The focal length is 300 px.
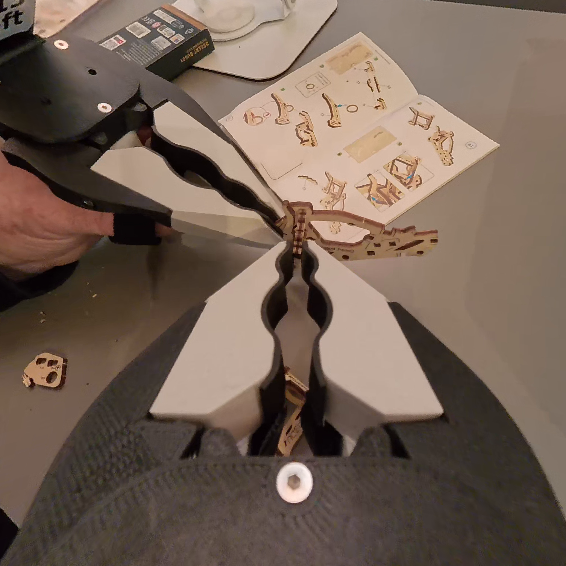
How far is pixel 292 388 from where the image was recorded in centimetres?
17.8

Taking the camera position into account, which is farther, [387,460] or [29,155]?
[29,155]

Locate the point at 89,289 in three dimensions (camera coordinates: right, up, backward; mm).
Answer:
(-151, -4, -248)

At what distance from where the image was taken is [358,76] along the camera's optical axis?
26.6 centimetres

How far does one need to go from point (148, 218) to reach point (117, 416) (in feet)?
0.41

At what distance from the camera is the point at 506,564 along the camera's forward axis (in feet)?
0.14

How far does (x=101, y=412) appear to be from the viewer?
6.7 cm

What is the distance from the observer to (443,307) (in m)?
0.19

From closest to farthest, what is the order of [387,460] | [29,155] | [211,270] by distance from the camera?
[387,460] → [29,155] → [211,270]

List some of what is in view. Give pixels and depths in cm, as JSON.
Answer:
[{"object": "dark box", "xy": [160, 41], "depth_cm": 32.6}]

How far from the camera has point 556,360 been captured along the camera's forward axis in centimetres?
16.4

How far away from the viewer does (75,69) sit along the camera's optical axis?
6.04 inches

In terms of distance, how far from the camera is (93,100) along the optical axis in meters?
0.15

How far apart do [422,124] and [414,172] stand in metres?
0.05

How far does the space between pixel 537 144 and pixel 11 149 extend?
0.33 metres

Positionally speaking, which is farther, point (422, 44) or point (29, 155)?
point (422, 44)

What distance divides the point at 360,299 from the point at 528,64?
32.5 cm

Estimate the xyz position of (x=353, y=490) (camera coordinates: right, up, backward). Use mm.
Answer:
(12, -33, -49)
